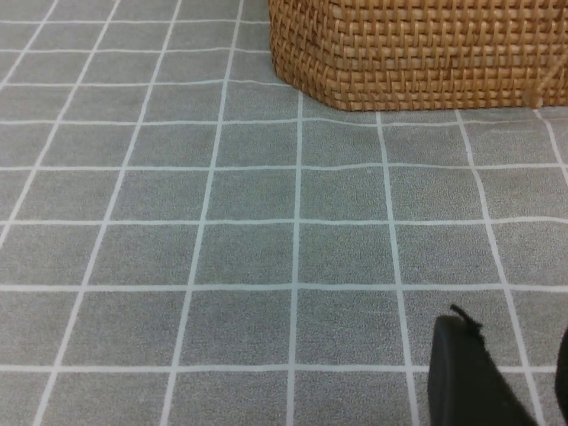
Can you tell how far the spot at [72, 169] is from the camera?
approx. 30.0 centimeters
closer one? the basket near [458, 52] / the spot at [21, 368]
the spot at [21, 368]
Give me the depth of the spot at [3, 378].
approx. 22.0 centimeters
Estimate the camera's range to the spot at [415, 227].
approx. 26.3 centimeters
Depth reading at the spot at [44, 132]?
approx. 32.3 centimeters
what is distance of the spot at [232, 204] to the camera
approx. 27.9 centimeters
